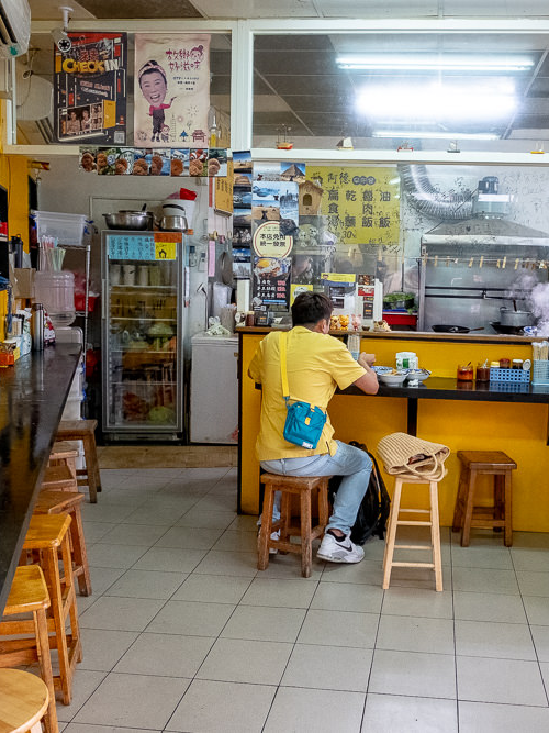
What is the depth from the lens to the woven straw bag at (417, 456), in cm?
365.8
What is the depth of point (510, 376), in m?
4.25
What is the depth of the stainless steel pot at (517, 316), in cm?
627.3
